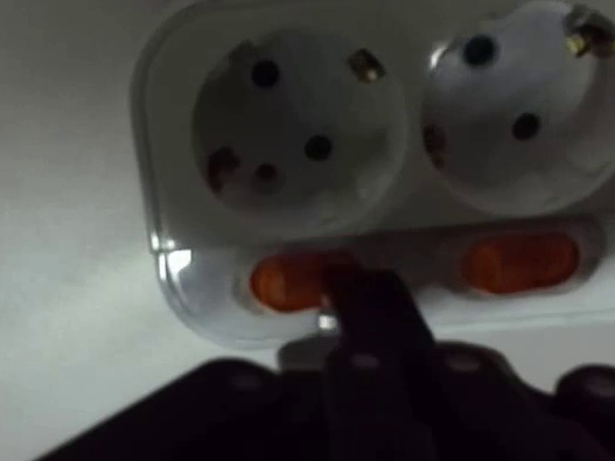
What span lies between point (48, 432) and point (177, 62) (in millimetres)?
114

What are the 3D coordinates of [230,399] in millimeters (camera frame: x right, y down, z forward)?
(-11, 23, 115)

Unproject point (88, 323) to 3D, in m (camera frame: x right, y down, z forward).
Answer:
(-0.054, 0.023, 0.208)

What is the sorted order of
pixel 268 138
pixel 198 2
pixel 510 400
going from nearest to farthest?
1. pixel 510 400
2. pixel 198 2
3. pixel 268 138

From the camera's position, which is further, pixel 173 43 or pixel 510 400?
pixel 173 43

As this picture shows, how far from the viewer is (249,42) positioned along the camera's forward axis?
155 millimetres

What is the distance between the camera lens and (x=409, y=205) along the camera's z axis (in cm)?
16.8

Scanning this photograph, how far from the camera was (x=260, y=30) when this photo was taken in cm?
15.3

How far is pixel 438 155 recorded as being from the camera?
0.566 feet

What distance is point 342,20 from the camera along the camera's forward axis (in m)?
0.155

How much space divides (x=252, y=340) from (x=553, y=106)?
7.6cm

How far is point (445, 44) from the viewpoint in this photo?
0.159 meters

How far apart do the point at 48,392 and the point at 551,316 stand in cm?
12.2

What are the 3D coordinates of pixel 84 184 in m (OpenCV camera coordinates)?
(-0.052, -0.011, 0.195)

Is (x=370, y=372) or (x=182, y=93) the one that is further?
(x=182, y=93)

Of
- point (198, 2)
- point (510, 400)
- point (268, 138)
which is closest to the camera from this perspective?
point (510, 400)

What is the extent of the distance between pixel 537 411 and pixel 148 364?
0.123 metres

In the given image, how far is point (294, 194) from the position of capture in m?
0.175

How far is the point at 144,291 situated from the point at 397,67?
3.39 inches

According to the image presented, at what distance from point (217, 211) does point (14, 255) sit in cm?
6.3

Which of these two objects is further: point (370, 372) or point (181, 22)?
point (181, 22)

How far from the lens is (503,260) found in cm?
17.2

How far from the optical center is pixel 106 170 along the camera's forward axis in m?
0.194
